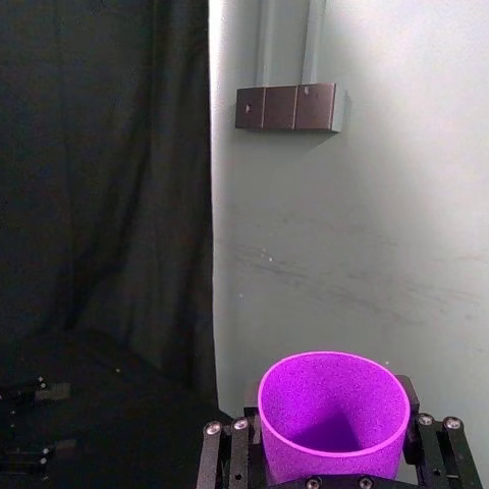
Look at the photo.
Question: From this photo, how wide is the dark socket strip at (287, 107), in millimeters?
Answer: About 91 mm.

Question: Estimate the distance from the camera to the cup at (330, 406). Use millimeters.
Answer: About 162 mm.

